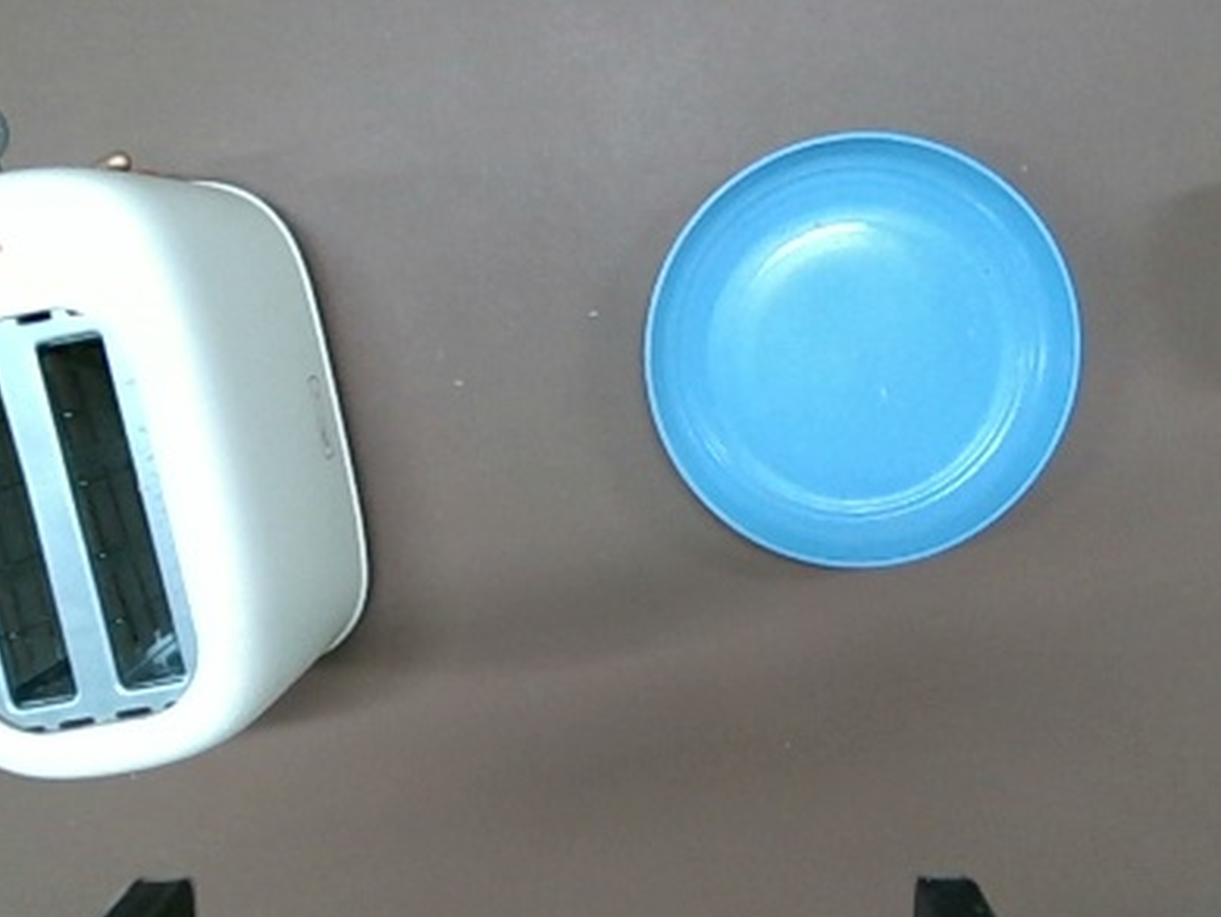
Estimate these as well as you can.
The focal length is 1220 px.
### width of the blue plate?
19.9 cm

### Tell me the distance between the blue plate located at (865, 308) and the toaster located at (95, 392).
33.4 cm

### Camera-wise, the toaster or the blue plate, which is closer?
The toaster

